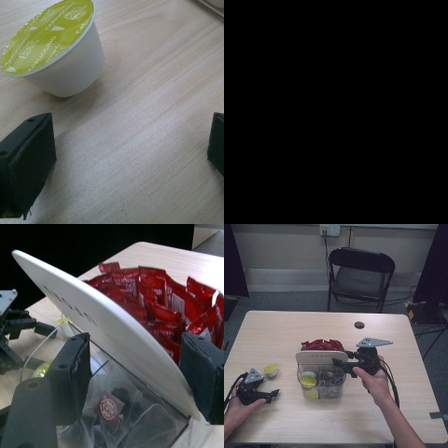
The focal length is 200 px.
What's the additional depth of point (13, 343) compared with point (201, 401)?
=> 34.2 centimetres
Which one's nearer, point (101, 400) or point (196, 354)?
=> Point (196, 354)
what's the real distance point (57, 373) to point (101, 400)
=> 9.7 centimetres
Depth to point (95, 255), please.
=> 96.2 centimetres
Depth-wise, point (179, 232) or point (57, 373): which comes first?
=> Point (57, 373)
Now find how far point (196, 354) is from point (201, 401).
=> 2.0 centimetres
